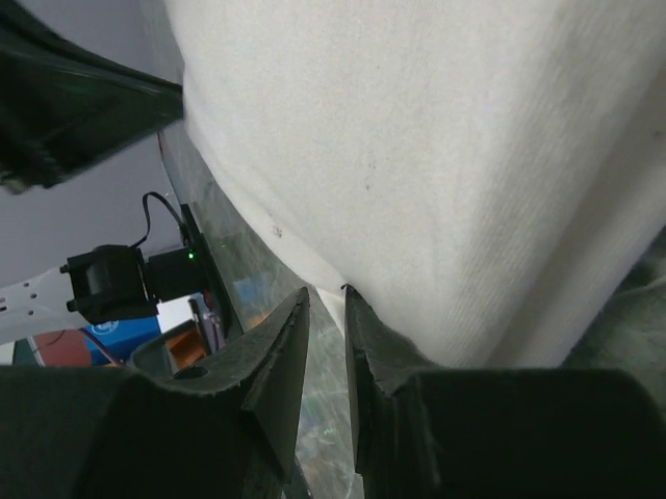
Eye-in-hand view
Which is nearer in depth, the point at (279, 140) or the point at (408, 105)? point at (408, 105)
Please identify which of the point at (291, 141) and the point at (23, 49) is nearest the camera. point at (291, 141)
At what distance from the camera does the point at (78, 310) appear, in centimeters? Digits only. 44.1
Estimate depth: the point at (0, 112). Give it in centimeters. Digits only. 20.7
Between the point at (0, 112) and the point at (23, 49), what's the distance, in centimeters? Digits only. 3.4
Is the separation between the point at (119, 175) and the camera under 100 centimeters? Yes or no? yes
